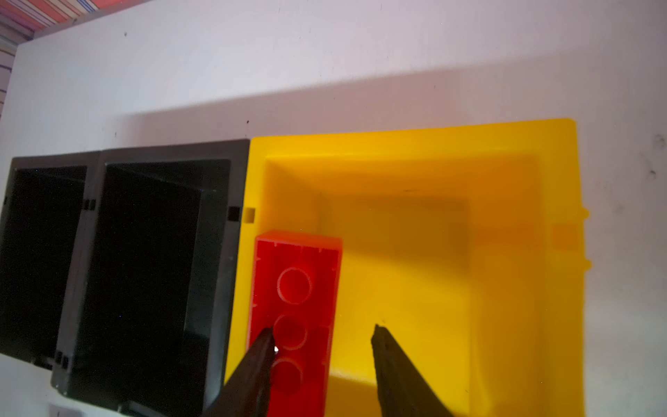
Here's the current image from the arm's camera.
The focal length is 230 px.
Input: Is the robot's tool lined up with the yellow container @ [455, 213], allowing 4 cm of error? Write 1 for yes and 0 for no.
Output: 0
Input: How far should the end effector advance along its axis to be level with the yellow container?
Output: 7 cm
